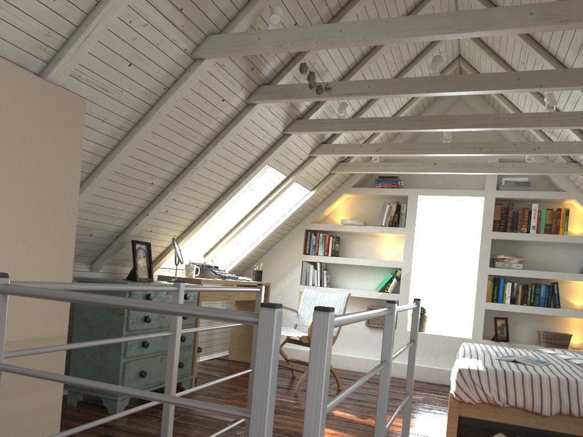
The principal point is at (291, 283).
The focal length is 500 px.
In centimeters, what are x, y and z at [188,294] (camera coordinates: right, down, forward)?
(-70, 7, 339)

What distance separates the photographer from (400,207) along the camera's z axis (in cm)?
497

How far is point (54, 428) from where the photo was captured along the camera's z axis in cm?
211

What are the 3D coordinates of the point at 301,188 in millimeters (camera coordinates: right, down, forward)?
(95, -908, 4757)

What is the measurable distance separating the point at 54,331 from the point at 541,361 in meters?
2.82

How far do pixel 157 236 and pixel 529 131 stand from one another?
324cm

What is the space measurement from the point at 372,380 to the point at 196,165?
253 centimetres

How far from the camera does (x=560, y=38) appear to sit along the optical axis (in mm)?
2742

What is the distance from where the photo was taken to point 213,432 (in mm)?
2716

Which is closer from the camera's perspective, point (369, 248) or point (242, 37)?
point (242, 37)

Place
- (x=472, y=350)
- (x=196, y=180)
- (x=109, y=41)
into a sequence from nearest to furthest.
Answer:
(x=109, y=41)
(x=196, y=180)
(x=472, y=350)

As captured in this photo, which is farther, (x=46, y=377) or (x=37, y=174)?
(x=37, y=174)

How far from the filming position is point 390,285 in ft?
16.3

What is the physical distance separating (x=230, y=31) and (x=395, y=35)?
80 cm

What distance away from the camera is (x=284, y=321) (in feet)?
17.4

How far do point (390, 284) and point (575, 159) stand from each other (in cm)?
190

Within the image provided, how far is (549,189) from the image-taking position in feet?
15.2

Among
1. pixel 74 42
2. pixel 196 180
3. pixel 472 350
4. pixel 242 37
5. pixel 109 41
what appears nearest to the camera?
pixel 74 42

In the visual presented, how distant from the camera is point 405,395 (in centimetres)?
228

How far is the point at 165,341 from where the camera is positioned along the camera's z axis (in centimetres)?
324

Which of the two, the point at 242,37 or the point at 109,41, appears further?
the point at 242,37

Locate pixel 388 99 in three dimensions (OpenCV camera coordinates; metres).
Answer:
(0.80, -1.52, 4.13)

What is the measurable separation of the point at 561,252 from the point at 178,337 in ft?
13.1
